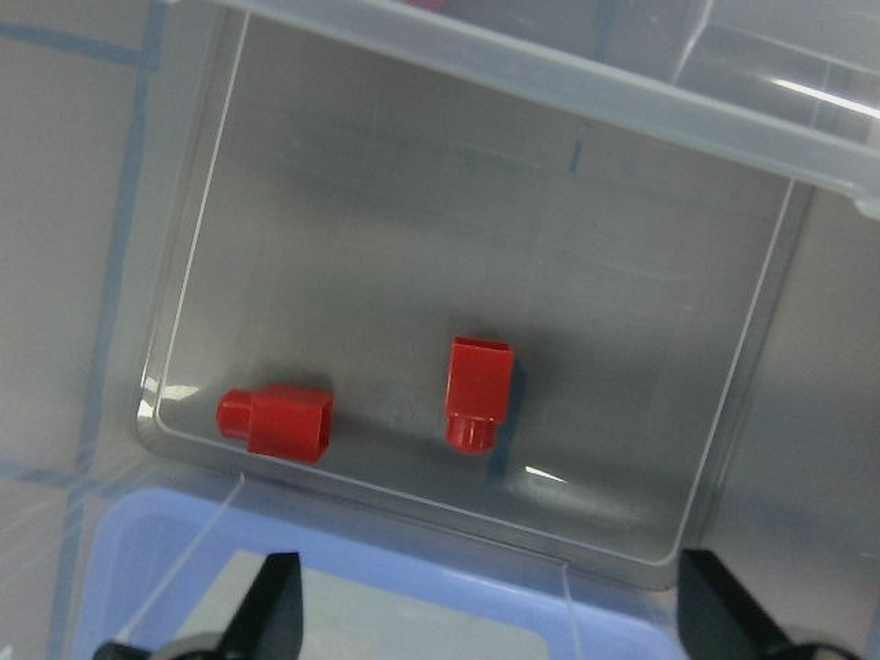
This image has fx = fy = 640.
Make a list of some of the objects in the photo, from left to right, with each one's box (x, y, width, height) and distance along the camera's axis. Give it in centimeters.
clear plastic bin: [74, 481, 609, 179], 34.1 cm
clear plastic bin: [139, 15, 668, 572], 35.1 cm
red toy block: [216, 385, 118, 78], 32.7 cm
red toy block: [446, 337, 68, 117], 32.1 cm

